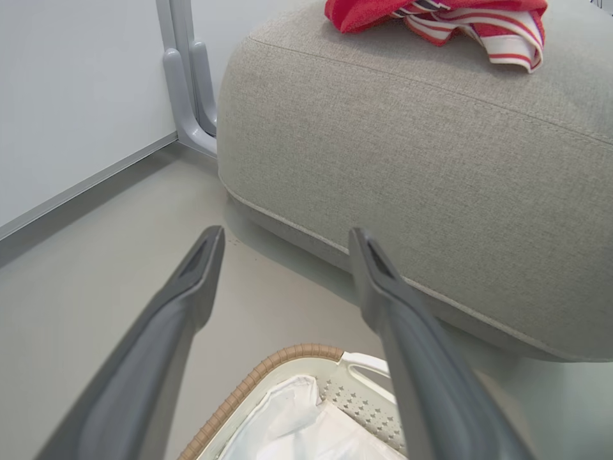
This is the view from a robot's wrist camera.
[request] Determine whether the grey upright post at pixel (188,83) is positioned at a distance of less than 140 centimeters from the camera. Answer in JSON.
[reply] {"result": true}
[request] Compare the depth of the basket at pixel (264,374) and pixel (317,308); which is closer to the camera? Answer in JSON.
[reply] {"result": "basket at pixel (264,374)"}
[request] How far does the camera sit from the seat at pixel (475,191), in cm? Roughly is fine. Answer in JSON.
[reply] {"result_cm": 29}
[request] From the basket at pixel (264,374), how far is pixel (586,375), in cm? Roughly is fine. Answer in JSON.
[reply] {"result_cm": 45}
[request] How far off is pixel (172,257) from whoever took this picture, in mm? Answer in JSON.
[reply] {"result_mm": 473}
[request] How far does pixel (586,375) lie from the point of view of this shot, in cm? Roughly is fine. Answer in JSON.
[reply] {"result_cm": 44}
